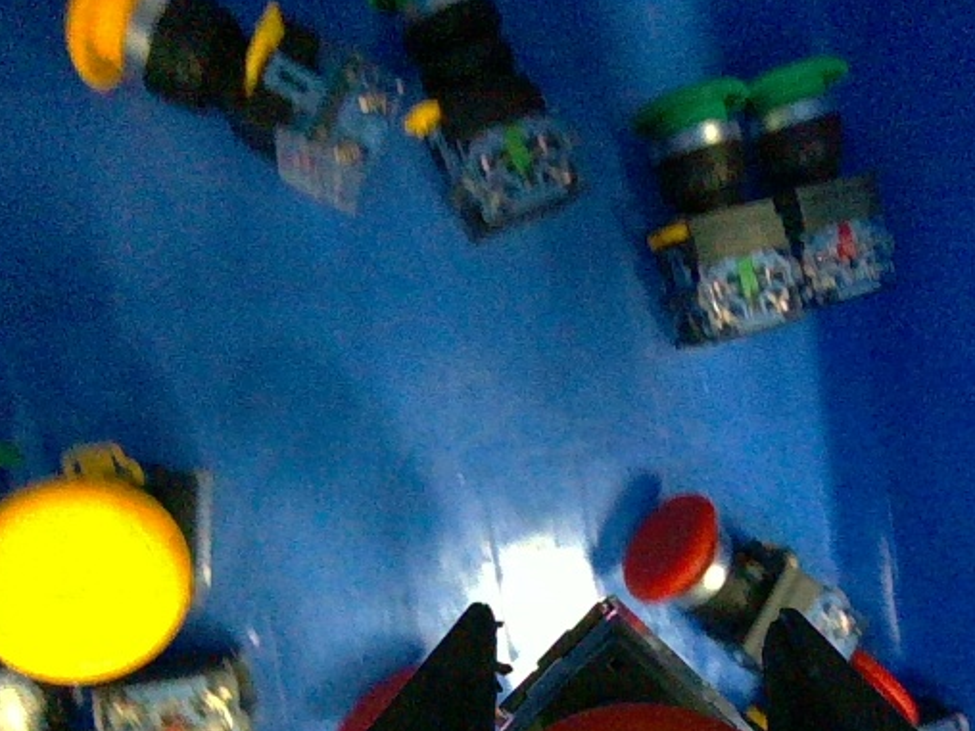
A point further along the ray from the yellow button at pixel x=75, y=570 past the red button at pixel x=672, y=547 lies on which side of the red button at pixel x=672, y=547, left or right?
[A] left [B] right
B
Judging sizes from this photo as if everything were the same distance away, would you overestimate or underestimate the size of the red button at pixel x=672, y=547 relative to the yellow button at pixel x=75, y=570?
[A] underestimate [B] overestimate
A
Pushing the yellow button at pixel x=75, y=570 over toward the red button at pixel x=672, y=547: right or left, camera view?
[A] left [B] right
B
